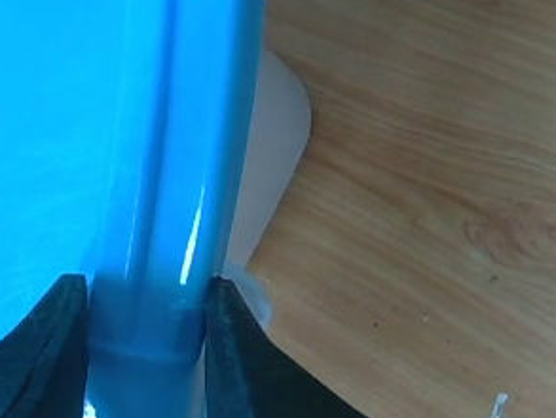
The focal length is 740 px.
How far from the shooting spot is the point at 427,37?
1.024ft

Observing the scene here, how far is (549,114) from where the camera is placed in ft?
0.988

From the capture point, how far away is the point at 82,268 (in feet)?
0.505

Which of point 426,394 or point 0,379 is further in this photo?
point 426,394

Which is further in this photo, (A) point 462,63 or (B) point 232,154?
(A) point 462,63

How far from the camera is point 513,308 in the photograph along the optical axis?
306 millimetres

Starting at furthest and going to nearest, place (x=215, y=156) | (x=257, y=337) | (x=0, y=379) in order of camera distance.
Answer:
(x=215, y=156) → (x=257, y=337) → (x=0, y=379)

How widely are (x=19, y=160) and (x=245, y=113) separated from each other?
53mm

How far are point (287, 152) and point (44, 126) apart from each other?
169mm

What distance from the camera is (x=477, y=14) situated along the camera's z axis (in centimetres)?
30.7

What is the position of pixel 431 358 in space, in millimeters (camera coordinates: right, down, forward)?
(62, 61, 315)

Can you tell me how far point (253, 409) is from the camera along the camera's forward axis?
8.2cm

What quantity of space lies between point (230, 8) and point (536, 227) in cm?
20.1

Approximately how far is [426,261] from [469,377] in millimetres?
49

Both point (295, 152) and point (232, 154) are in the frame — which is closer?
point (232, 154)

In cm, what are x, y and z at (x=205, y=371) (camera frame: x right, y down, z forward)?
(-1.3, 2.9, 13.4)

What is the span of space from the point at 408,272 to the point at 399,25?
0.103 m

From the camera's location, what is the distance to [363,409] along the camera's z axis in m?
0.323

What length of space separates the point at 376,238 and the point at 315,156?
43 millimetres

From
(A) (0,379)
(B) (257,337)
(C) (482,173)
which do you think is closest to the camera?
(A) (0,379)

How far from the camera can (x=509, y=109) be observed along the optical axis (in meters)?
0.305

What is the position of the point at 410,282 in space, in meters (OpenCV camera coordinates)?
(0.054, 0.030, 0.316)

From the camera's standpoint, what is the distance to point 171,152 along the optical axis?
5.52 inches
